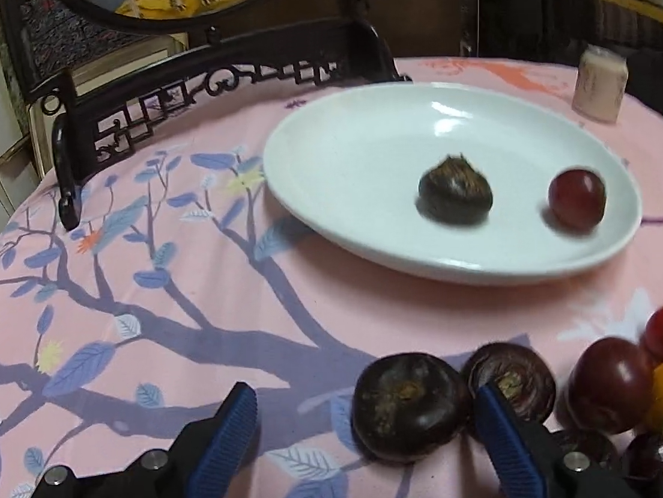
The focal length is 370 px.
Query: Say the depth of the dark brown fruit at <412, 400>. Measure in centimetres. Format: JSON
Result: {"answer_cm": 11.8}
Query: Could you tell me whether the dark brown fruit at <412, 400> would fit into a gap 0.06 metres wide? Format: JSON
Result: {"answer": true}
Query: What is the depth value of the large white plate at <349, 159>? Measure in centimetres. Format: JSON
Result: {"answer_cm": 26.0}
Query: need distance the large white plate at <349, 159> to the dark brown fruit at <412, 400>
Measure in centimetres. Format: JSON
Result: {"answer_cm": 19.6}
